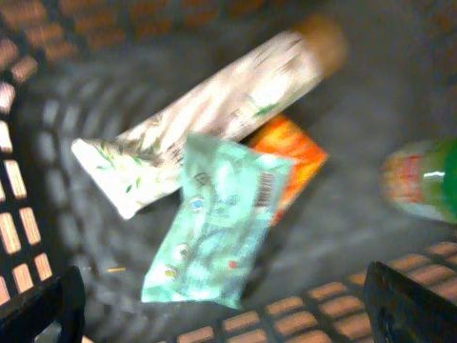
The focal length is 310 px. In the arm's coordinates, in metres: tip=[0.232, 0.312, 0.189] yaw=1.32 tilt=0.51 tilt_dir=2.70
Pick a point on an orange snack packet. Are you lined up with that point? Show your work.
Orange snack packet: pixel (281, 139)
Spot straight below the gripper: (206, 229)
Error right in the image ≈ 0.058 m
Error up in the image ≈ 0.065 m
Image right, in the arm's axes = (cos(yaw), sin(yaw)) = (cos(1.32), sin(1.32)) = (0.248, 0.969)
Image up, in the arm's axes = (-sin(yaw), cos(yaw)) = (-0.969, 0.248)
Move = error right × image right + error up × image up = 0.058 × (0.248, 0.969) + 0.065 × (-0.969, 0.248) = (-0.049, 0.072) m
Target = tip + move = (0.232, 0.312) + (-0.049, 0.072) = (0.183, 0.384) m
Distance to move = √((-0.049)² + 0.072²) = 0.087 m
Lined up (within 0.02 m)? 0.087 ≥ 0.02, so no
